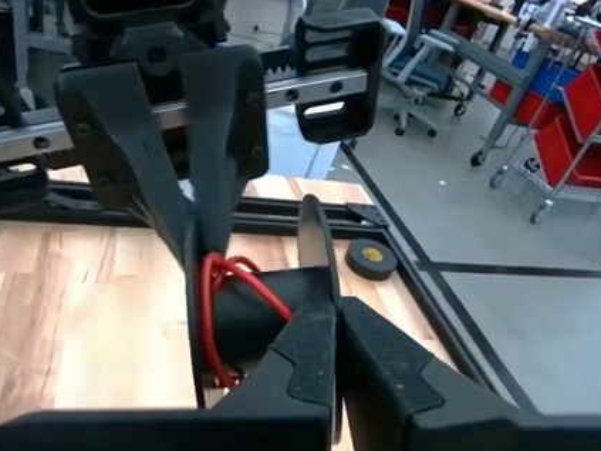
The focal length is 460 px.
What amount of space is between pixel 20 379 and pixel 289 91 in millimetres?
377

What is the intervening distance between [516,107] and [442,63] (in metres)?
0.713

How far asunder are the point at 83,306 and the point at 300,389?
494 mm

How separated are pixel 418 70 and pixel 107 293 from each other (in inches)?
135.30

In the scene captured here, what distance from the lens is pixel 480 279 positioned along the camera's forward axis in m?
2.223

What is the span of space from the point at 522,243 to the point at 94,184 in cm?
282.1

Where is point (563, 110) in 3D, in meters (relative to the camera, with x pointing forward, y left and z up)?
(2.968, -1.687, 0.738)

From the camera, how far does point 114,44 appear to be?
0.177 m

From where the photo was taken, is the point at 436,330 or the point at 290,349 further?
the point at 436,330

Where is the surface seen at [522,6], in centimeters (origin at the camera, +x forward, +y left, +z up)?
(321.8, -153.9, 152.0)

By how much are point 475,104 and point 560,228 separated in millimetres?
2157

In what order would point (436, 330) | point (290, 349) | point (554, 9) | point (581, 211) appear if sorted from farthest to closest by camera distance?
point (581, 211), point (554, 9), point (436, 330), point (290, 349)

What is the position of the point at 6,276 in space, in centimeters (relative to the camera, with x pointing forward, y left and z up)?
(49.5, 32.3, -5.6)

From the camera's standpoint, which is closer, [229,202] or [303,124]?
[229,202]

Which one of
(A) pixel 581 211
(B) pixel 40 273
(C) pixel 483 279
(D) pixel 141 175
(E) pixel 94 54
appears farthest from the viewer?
(A) pixel 581 211

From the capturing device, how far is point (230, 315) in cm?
12.2

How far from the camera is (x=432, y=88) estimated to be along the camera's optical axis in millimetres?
3534

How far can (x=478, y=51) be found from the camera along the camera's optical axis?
11.338ft

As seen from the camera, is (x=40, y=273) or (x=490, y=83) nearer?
(x=40, y=273)

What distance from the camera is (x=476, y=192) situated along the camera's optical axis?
121.02 inches

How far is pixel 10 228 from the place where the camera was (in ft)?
1.827

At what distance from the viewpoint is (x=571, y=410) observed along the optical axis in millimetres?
1673

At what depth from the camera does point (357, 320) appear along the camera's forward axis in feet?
0.291
